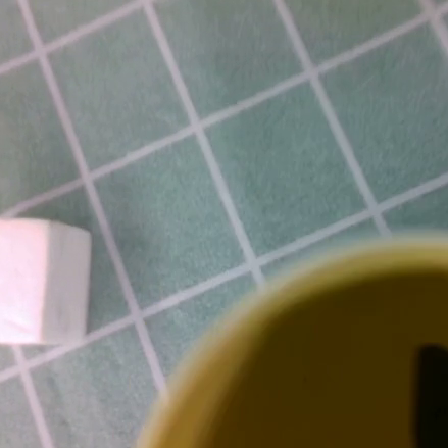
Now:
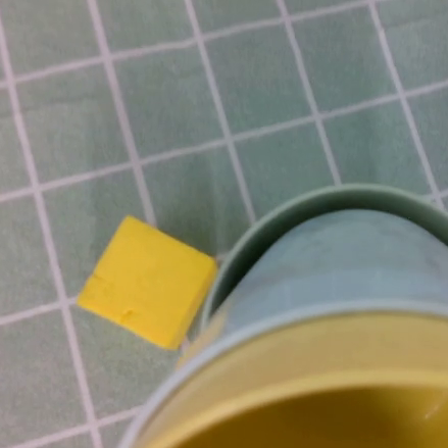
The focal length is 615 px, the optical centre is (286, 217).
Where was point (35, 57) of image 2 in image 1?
out of view
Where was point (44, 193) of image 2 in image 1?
out of view
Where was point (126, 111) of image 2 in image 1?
out of view
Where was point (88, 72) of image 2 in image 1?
out of view
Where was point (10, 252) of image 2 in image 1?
out of view
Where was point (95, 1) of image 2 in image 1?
out of view
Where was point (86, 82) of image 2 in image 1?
out of view
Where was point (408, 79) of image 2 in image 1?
out of view
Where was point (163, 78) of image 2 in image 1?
out of view
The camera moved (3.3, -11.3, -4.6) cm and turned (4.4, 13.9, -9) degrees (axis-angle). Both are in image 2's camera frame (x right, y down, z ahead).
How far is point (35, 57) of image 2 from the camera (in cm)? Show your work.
In image 1: out of view, so can't triangulate
Depth by eye ≈ 28.1 cm
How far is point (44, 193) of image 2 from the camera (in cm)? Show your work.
In image 1: out of view, so can't triangulate
Depth by eye ≈ 26.9 cm
